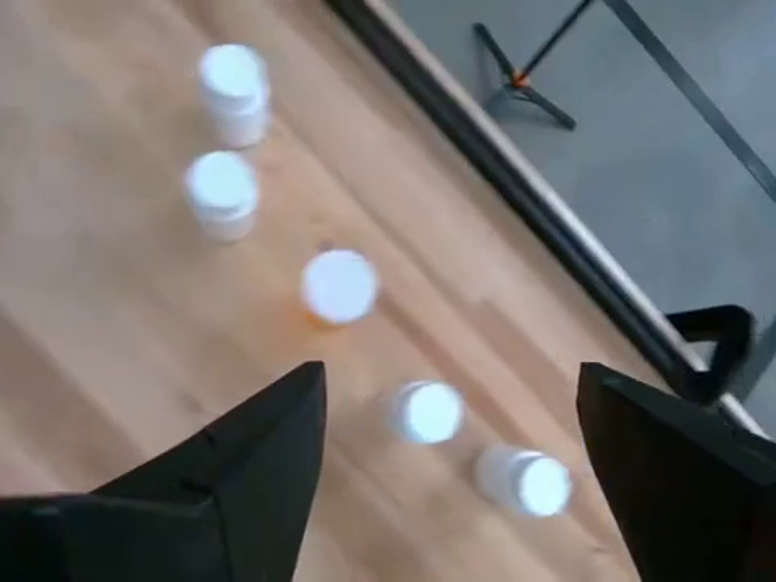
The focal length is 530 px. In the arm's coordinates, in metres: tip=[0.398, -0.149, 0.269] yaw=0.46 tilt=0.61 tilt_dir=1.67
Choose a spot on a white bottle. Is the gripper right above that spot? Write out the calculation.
White bottle: at (233, 78)
Where the gripper would land: (332, 394)
Offset right in the image ≈ -0.075 m
Offset up in the image ≈ 0.190 m
Image right, in the arm's axes = (cos(yaw), sin(yaw)) = (cos(0.46), sin(0.46)) = (0.896, 0.444)
Image up, in the arm's axes = (-sin(yaw), cos(yaw)) = (-0.444, 0.896)
Move = offset right × image right + offset up × image up = -0.075 × (0.896, 0.444) + 0.190 × (-0.444, 0.896) = (-0.152, 0.137) m
Goal = tip + move = (0.398, -0.149) + (-0.152, 0.137) = (0.246, -0.012) m
Distance to move = √((-0.152)² + 0.137²) = 0.205 m
Lined up (within 0.02 m)? 0.205 ≥ 0.02, so no
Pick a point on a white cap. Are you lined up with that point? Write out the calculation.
White cap: at (341, 283)
Where the gripper would land: (332, 394)
Offset right in the image ≈ -0.003 m
Offset up in the image ≈ 0.066 m
Image right, in the arm's axes = (cos(yaw), sin(yaw)) = (cos(0.46), sin(0.46)) = (0.896, 0.444)
Image up, in the arm's axes = (-sin(yaw), cos(yaw)) = (-0.444, 0.896)
Move = offset right × image right + offset up × image up = -0.003 × (0.896, 0.444) + 0.066 × (-0.444, 0.896) = (-0.032, 0.058) m
Goal = tip + move = (0.398, -0.149) + (-0.032, 0.058) = (0.366, -0.091) m
Distance to move = √((-0.032)² + 0.058²) = 0.066 m
Lined up (within 0.02 m)? 0.066 ≥ 0.02, so no
